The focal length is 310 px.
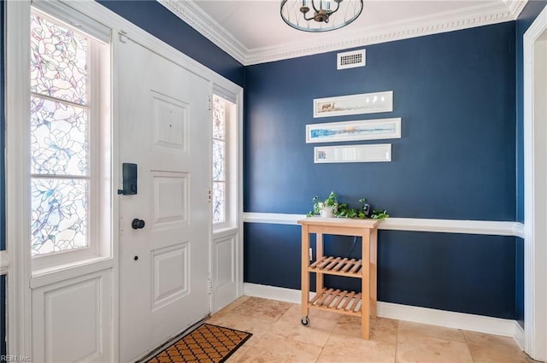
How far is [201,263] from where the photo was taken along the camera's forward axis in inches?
105

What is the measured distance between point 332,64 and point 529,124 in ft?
5.44

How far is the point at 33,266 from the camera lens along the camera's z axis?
156 cm

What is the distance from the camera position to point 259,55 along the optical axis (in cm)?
326

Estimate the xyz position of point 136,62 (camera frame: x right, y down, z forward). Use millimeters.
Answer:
(-906, -785, 2031)

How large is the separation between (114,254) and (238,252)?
59.1 inches

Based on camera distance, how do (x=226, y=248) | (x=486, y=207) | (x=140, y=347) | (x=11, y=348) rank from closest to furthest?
(x=11, y=348)
(x=140, y=347)
(x=486, y=207)
(x=226, y=248)

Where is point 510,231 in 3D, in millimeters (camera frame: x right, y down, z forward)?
(1870, 398, 2426)

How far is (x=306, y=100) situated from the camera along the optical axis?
3092mm

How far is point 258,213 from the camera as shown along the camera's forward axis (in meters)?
3.31

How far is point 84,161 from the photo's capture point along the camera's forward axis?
181 cm

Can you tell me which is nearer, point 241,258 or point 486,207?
point 486,207

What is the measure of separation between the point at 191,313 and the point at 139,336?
21.1 inches

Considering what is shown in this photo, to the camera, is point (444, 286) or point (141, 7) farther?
point (444, 286)

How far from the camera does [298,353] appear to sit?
7.15 feet

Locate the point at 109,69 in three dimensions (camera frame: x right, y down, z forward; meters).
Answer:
(-0.99, -0.68, 1.87)

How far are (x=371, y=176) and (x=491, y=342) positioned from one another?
5.11 feet

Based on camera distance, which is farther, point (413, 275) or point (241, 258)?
point (241, 258)

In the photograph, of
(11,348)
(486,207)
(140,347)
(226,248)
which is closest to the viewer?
(11,348)

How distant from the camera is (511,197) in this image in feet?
8.02

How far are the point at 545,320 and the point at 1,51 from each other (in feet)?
11.4

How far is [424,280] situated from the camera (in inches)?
105

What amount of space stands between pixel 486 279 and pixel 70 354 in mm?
2956
